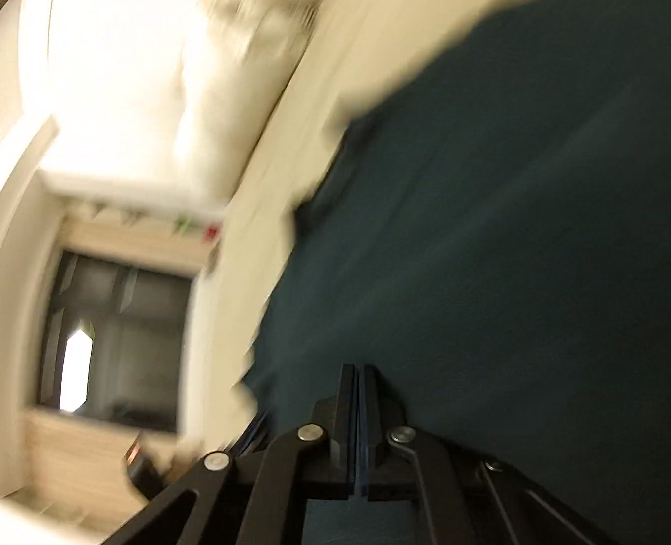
In this image, which is closer: the surface at 182,320 or the surface at 283,66?
surface at 283,66
How far does the surface at 230,72 lie from the point of view of this shot (metres)? No need to be exact. Digits only.
0.7
What distance separates the surface at 182,320 from the surface at 283,66 (metres)? No need to be exact. Digits only.
2.4
Now find how far the surface at 142,293 is from the surface at 128,280. In metres, please. No need to be exact. Digits only.
0.2
How far from the camera would you say the surface at 128,280 is (metres)? No need to be exact. Digits only.
2.4
Which is nearer to us in this shot, the surface at 221,175 or the surface at 146,428?
surface at 221,175
So how far away from us is the surface at 142,293 in this picture (metres)? No need to be exact. Digits only.
2.4
